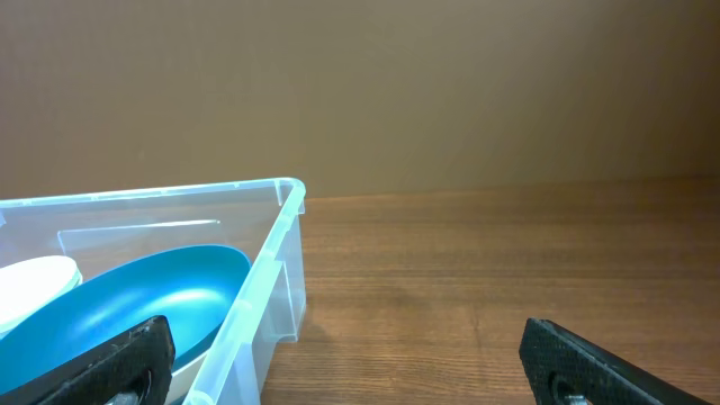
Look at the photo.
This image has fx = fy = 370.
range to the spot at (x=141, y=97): 60 centimeters
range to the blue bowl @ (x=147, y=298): 37 centimeters
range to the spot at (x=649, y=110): 54 centimeters
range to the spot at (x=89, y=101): 61 centimeters
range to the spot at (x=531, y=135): 58 centimeters
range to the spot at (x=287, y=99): 58 centimeters
